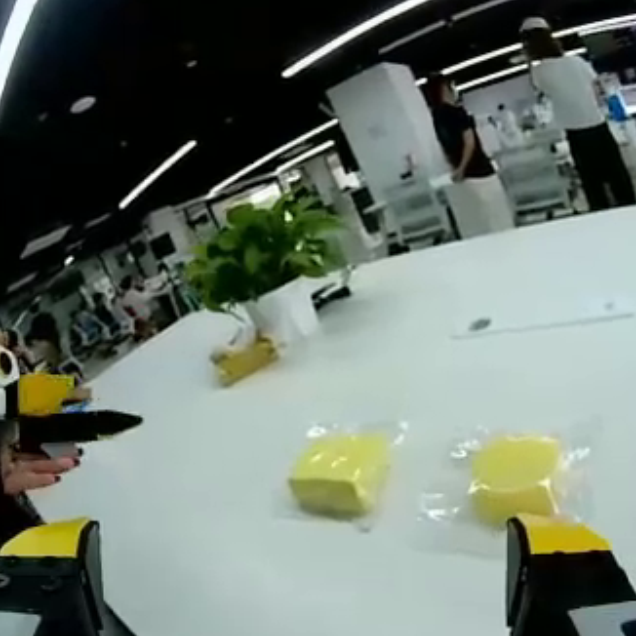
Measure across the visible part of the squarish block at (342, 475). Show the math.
Real size ≈ 9.7 cm
Edge pixels: (289, 475), (387, 475)
Apparent size = 387 - 289 = 98 px
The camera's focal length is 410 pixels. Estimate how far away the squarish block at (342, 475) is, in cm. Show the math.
Distance = focal length * real size / apparent size = 410 * 9.7 / 98 = 40.6 cm
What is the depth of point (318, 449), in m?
0.42
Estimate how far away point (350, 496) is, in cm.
36.4
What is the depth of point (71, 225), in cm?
499.7
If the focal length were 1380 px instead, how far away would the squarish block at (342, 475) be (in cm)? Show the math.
Distance = focal length * real size / apparent size = 1380 * 9.7 / 98 = 136.6 cm
